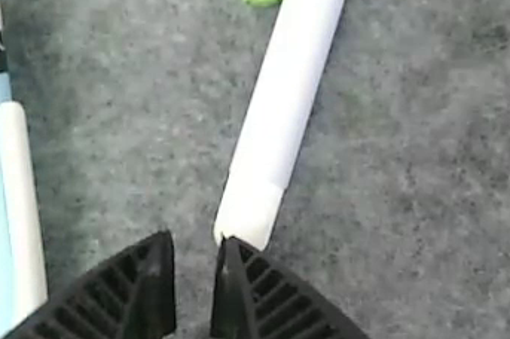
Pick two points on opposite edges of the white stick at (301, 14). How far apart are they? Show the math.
Real size ~ 1.2 cm
Edges: (279, 7), (336, 25)
Size in the image = sqrt((336 - 279)**2 + (25 - 7)**2) = 60 px
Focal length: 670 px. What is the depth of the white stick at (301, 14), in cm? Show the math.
Depth = focal length * real size / size in the image = 670 * 1.2 / 60 = 13.4 cm
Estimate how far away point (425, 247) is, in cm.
14.2
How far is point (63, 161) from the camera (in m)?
0.135
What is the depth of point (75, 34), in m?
0.138
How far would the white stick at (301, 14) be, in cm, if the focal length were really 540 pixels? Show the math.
Depth = focal length * real size / size in the image = 540 * 1.2 / 60 = 10.8 cm
